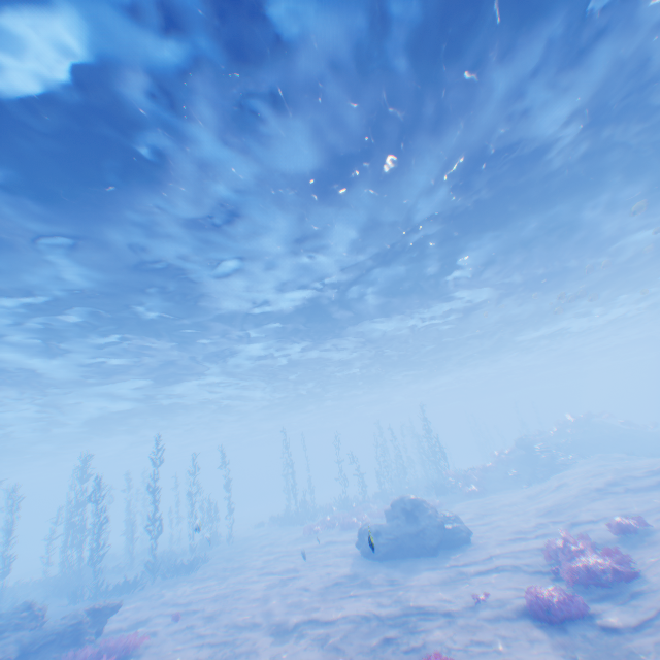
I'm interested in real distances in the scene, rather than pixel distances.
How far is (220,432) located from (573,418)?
161 ft

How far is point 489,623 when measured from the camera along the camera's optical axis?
26.0 ft

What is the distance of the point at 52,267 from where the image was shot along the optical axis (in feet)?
40.2

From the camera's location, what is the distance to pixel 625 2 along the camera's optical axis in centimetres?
773

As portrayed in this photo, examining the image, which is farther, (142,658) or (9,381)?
(9,381)

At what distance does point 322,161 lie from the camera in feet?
33.4

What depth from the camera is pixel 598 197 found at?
14.5m

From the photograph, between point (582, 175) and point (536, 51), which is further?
point (582, 175)

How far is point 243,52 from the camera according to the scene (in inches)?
285

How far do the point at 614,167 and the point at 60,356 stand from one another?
28389 millimetres

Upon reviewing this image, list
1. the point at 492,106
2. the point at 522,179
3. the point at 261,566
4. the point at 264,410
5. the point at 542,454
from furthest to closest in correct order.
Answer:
the point at 264,410 → the point at 542,454 → the point at 261,566 → the point at 522,179 → the point at 492,106

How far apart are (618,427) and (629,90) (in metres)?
34.4

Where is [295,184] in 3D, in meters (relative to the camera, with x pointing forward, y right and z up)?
(10.80, -1.13, 4.77)

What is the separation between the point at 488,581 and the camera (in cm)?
1023

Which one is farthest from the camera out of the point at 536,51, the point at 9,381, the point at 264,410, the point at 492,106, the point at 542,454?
the point at 264,410

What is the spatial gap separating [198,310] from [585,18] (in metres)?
17.1

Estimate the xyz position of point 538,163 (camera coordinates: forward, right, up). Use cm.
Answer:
(1195, 756, 603)

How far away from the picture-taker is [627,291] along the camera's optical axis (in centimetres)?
2692

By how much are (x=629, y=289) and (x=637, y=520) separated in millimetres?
23363

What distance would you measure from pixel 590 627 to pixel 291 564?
13419 mm

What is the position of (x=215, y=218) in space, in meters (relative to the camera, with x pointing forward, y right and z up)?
(11.50, -4.01, 3.90)

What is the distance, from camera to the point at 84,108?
25.2 feet

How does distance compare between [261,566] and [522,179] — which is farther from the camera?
[261,566]
